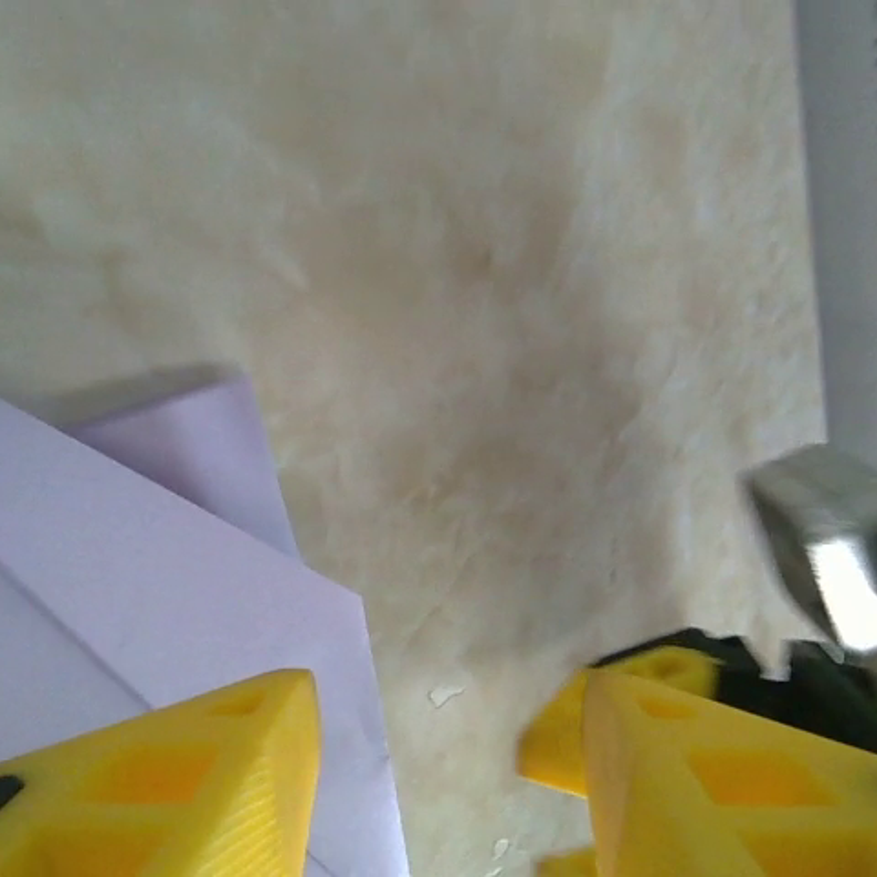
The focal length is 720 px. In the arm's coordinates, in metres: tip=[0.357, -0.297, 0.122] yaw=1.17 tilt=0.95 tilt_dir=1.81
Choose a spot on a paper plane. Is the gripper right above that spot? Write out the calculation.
Paper plane: at (92, 567)
Going straight down, the gripper lands at: (105, 608)
Offset right in the picture ≈ -0.003 m
Offset up in the picture ≈ 0.010 m
Picture right, in the arm's axes = (cos(yaw), sin(yaw)) = (cos(1.17), sin(1.17)) = (0.390, 0.921)
Picture up, in the arm's axes = (-sin(yaw), cos(yaw)) = (-0.921, 0.390)
Move = offset right × picture right + offset up × picture up = -0.003 × (0.390, 0.921) + 0.010 × (-0.921, 0.390) = (-0.010, 0.001) m
Target = tip + move = (0.357, -0.297) + (-0.010, 0.001) = (0.347, -0.296) m
Length of the move = √((-0.010)² + 0.001²) = 0.010 m
Lined up (within 0.02 m)? 0.010 < 0.02, so yes
